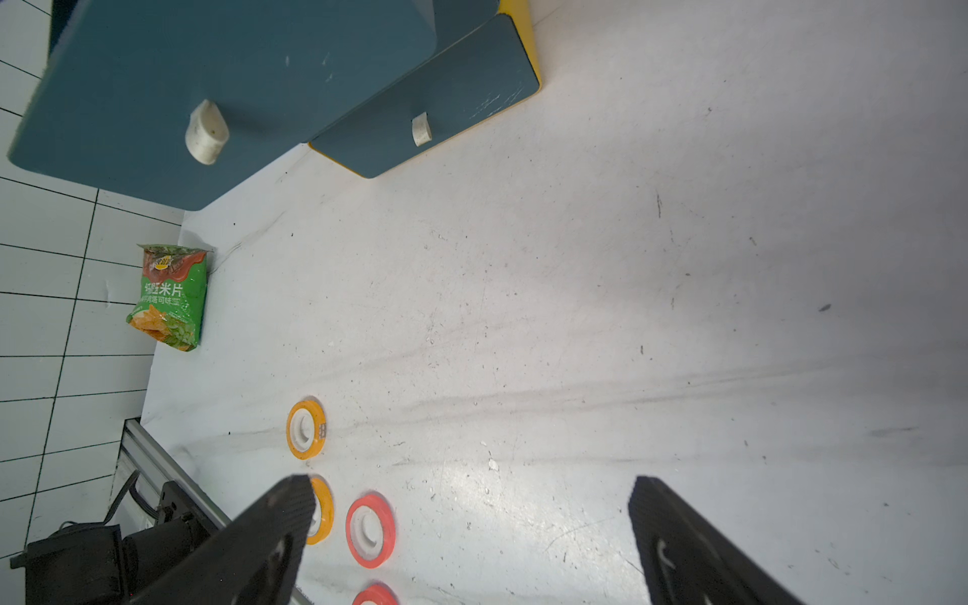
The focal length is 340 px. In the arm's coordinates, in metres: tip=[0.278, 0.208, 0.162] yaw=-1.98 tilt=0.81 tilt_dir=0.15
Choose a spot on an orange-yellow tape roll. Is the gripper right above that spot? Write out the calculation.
Orange-yellow tape roll: at (307, 419)
Where the gripper would land: (584, 427)
Gap right in the image: about -0.285 m
Gap up in the image: about -0.012 m (as if seen from straight overhead; perspective puts the point's pixel above the landing spot)
Image right, in the arm's axes = (cos(yaw), sin(yaw)) = (cos(-1.98), sin(-1.98)) = (-0.398, -0.917)
Image up, in the arm's axes = (-sin(yaw), cos(yaw)) = (0.917, -0.398)
Move = gap right * image right + gap up * image up = -0.285 * (-0.398, -0.917) + (-0.012) * (0.917, -0.398) = (0.102, 0.266) m
Goal = tip + move = (0.278, 0.208) + (0.102, 0.266) = (0.380, 0.474) m
Distance to move = sqrt(0.102^2 + 0.266^2) = 0.285 m
Lined up (within 0.02 m)? 0.285 >= 0.02, so no
